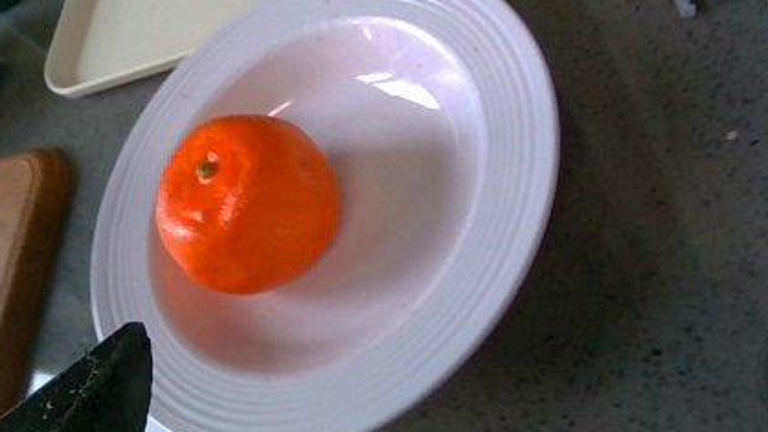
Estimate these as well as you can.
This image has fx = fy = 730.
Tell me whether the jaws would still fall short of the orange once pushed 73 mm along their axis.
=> yes
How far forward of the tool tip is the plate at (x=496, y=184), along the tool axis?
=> 151 mm
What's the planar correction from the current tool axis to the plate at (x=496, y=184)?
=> right by 28 mm, down by 62 mm
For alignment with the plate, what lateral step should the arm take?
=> right by 28 mm
